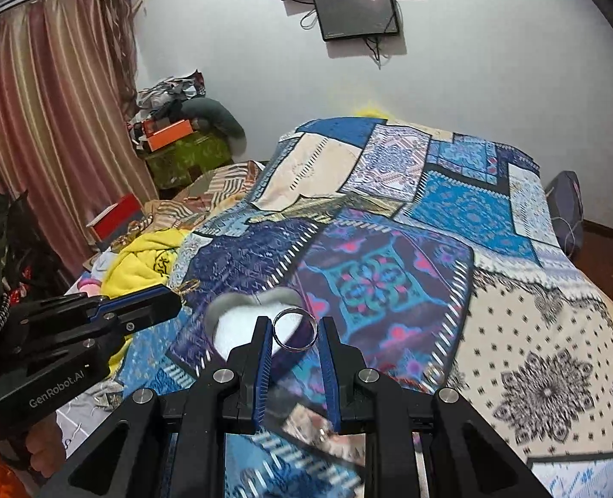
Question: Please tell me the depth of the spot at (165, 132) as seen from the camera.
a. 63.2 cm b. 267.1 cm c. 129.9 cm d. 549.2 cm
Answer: c

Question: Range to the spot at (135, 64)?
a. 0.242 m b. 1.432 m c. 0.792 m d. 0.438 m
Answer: b

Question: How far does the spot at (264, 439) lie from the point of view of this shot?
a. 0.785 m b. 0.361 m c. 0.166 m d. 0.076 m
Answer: c

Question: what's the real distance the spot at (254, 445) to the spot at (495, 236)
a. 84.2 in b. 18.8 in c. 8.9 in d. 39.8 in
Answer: b

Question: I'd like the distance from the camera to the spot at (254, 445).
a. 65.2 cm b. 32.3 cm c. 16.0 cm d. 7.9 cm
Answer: c

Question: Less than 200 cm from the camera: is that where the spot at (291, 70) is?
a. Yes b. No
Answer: a

